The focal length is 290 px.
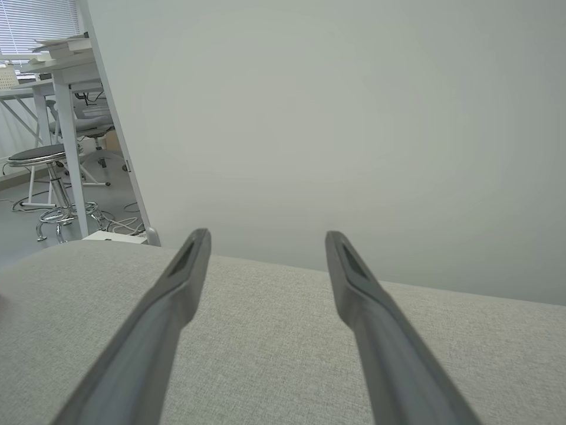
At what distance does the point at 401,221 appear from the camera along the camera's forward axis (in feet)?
1.85

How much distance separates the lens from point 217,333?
0.31m

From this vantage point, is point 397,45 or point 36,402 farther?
point 397,45

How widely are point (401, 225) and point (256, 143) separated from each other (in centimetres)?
33.0

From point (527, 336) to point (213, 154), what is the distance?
0.60 metres

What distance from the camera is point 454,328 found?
0.32 meters

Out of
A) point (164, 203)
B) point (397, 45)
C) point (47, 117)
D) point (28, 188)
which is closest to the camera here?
point (397, 45)

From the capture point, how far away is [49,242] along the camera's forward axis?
1347mm

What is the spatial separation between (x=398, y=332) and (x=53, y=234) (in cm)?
183.5

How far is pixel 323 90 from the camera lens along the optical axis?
0.51 meters

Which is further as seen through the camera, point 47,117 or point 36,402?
point 47,117

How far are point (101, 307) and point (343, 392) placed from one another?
31.1 cm

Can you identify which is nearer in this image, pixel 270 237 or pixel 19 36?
pixel 270 237

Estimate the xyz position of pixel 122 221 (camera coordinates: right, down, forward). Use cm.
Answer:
(-89.9, 5.1, 154.5)

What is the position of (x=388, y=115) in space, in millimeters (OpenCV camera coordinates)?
(174, -161, 495)

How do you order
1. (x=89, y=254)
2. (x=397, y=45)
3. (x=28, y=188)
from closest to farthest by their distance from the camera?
(x=397, y=45) < (x=89, y=254) < (x=28, y=188)

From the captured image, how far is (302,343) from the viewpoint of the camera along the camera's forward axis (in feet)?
0.98

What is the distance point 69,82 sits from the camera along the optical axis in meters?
0.94

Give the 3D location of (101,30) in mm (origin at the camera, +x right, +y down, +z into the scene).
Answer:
(-429, -433, 634)

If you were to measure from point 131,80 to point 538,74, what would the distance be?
2.534ft

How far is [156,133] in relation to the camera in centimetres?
70.3

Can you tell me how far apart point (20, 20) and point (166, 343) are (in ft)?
12.00

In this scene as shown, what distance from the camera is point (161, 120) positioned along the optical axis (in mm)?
679
